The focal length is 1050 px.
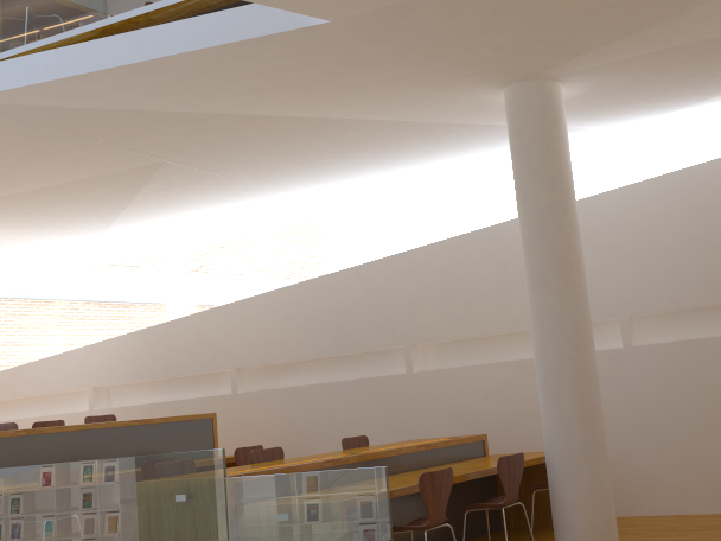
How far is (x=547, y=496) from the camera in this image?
858 centimetres

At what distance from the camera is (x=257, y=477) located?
618cm

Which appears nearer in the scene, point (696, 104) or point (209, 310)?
point (696, 104)

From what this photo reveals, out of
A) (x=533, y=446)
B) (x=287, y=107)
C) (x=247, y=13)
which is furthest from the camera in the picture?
(x=533, y=446)

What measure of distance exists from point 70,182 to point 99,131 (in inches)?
64.3

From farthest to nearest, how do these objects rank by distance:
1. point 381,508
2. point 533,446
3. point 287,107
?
1. point 533,446
2. point 287,107
3. point 381,508

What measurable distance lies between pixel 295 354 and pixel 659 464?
154 inches

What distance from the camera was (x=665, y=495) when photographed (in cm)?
854

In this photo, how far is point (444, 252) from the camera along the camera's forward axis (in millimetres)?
9881

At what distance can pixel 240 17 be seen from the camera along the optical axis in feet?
21.1

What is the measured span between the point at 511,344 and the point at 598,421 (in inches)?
103

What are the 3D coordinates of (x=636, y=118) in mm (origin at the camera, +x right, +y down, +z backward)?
(2288, -1263, -8547)

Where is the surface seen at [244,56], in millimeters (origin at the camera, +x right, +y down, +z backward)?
(-737, -1368, -6718)

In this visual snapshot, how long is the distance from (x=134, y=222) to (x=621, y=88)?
5809 millimetres

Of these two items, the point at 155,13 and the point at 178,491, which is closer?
the point at 178,491

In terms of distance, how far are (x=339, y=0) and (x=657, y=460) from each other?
16.1ft

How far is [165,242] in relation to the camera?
39.9 ft

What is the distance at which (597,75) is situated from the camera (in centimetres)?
732

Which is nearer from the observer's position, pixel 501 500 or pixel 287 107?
pixel 501 500

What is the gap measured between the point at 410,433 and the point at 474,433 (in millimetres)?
692

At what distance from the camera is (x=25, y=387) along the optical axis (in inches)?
520

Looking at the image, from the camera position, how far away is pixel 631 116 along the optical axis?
27.9ft

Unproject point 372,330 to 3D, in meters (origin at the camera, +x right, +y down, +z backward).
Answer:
(0.13, 0.58, -10.30)
